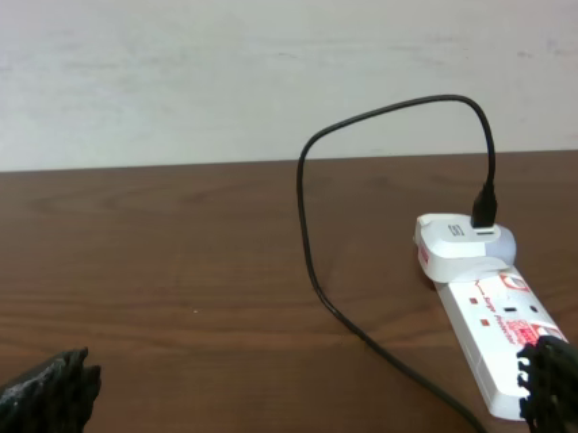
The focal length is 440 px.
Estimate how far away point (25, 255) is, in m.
0.442
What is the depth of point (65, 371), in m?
0.088
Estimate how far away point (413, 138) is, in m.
0.595
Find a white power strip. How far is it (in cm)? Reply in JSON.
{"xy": [497, 314], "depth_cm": 29.7}
